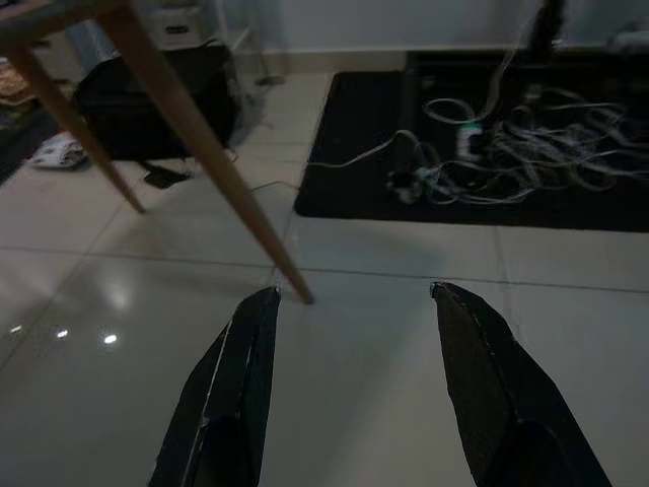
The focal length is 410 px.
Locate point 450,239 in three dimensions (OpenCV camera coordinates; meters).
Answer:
(0.310, -0.009, 1.006)

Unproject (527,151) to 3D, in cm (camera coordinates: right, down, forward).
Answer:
(58.6, -26.5, 117.6)

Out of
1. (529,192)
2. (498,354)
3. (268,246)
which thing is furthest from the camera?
(529,192)

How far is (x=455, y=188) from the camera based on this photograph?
1.106 meters

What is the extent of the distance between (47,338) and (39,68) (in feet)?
1.962

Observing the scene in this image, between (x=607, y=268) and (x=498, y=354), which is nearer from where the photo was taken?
(x=498, y=354)

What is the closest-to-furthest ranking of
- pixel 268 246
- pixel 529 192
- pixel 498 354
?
pixel 498 354 → pixel 268 246 → pixel 529 192

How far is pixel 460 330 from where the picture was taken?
3.68 inches

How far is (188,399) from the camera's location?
2.81 inches

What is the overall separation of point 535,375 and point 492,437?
1.4cm

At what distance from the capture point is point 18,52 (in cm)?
77.9

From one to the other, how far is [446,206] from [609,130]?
59.9cm

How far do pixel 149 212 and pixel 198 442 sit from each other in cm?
125.5

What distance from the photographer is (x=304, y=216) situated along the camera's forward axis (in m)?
1.111

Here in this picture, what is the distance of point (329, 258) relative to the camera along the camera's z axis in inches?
39.81

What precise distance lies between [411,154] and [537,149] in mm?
416

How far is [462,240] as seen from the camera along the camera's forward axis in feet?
3.280

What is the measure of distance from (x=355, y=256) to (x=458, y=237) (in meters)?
0.257

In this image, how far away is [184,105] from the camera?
1.816 feet

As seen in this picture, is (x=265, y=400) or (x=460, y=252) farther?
(x=460, y=252)

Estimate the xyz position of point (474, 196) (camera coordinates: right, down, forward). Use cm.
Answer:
(39.5, -12.5, 108.1)

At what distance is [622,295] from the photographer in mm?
864
